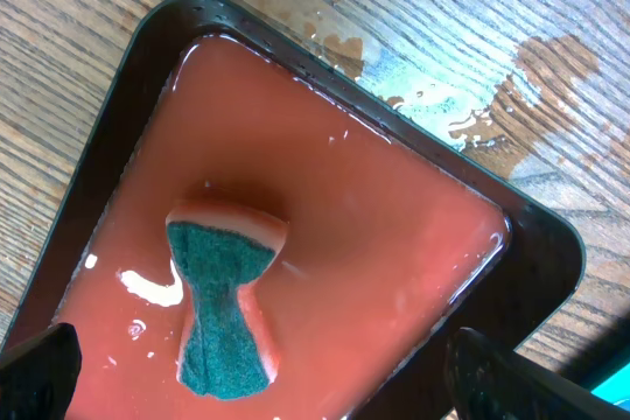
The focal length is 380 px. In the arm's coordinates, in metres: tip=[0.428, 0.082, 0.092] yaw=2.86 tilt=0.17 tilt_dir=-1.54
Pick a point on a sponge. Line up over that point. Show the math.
Sponge: pixel (228, 238)
Spot straight below the gripper: (270, 243)
Gap right in the image ≈ -0.017 m
Gap up in the image ≈ 0.002 m
Image right, in the arm's axes = (cos(yaw), sin(yaw)) = (cos(2.86), sin(2.86)) = (-0.961, 0.278)
Image up, in the arm's axes = (-sin(yaw), cos(yaw)) = (-0.278, -0.961)
Move = gap right * image right + gap up * image up = -0.017 * (-0.961, 0.278) + 0.002 * (-0.278, -0.961) = (0.016, -0.007) m
Target = tip + move = (0.428, 0.082) + (0.016, -0.007) = (0.444, 0.075) m
Length of the move = sqrt(0.016^2 + (-0.007)^2) = 0.017 m
Lined up to begin with (within 0.02 m)? 0.017 < 0.02, so yes
